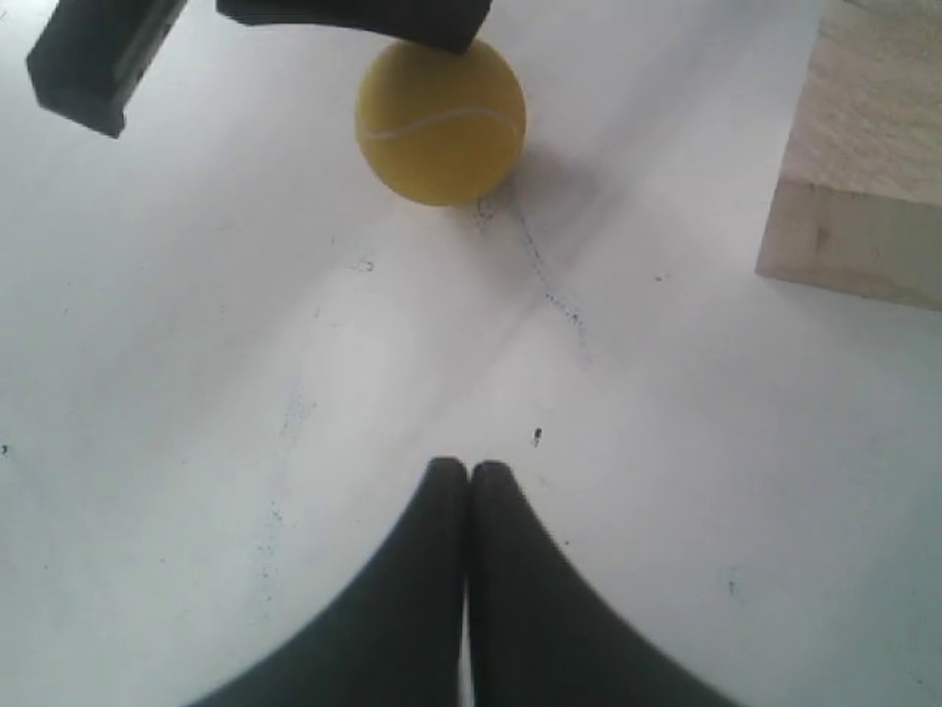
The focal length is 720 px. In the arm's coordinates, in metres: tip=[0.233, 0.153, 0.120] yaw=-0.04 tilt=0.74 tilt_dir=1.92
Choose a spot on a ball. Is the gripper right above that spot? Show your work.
Ball: at (439, 117)
Going straight down, the gripper lands at: (582, 539)
Offset right in the image ~ -0.031 m
Offset up in the image ~ 0.124 m
Image right, in the arm's axes = (cos(yaw), sin(yaw)) = (cos(-0.04), sin(-0.04)) = (0.999, -0.040)
Image up, in the arm's axes = (-sin(yaw), cos(yaw)) = (0.040, 0.999)
Move = offset right * image right + offset up * image up = -0.031 * (0.999, -0.040) + 0.124 * (0.040, 0.999) = (-0.026, 0.125) m
New position = tip + move = (0.233, 0.153) + (-0.026, 0.125) = (0.207, 0.278) m
Distance to move = sqrt((-0.026)**2 + 0.125**2) = 0.128 m
Lined up (within 0.02 m)? 0.128 >= 0.02, so no
